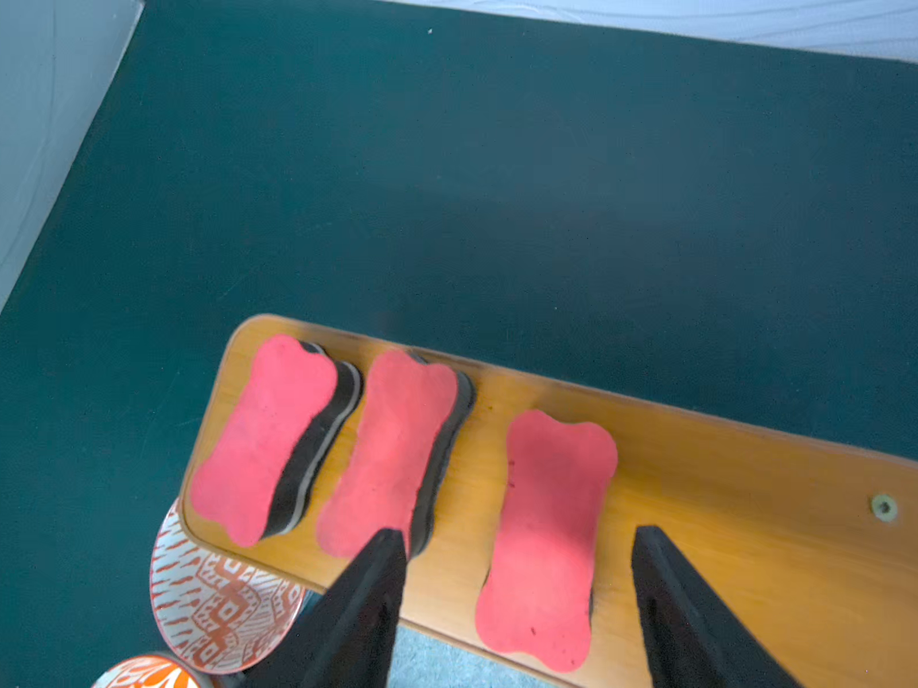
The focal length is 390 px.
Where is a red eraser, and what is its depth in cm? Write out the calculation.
Location: (533, 603)
Endpoints: (498, 532), (594, 549)
Apparent size = √((594 - 498)² + (549 - 532)²) = 97 px
Real size ≈ 3.1 cm
Distance from the camera = focal length · real size / apparent size = 390 · 3.1 / 97 = 12.5 cm
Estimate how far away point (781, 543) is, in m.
0.131
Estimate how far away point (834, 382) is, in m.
0.267
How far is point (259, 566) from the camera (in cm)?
15.9
